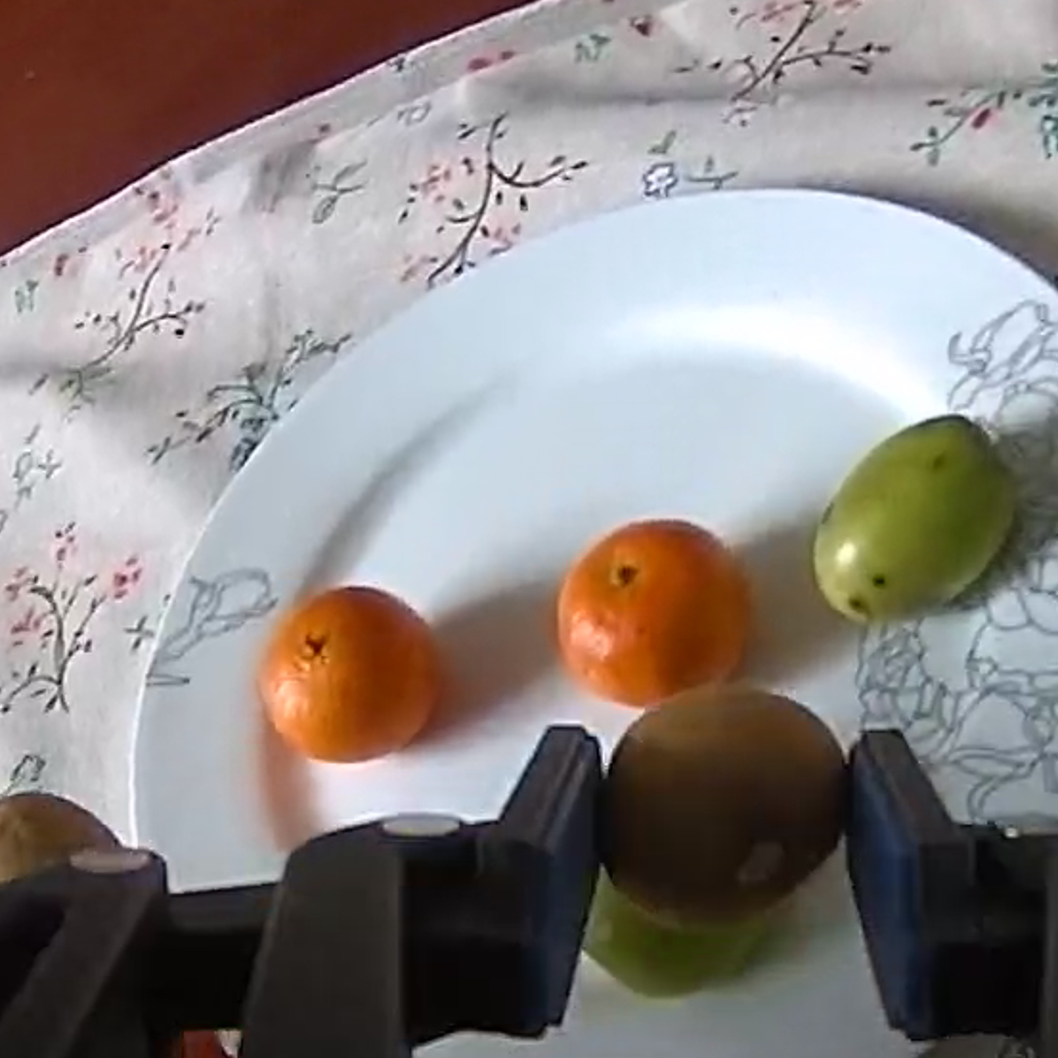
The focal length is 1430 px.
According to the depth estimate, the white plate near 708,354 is 29.4 centimeters from the camera.
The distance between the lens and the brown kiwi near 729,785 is 13.2 centimeters.
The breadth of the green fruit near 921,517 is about 3.7 centimeters.
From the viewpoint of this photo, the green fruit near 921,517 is 22.2 centimeters away.
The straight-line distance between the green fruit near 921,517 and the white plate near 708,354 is 8.4 centimeters.
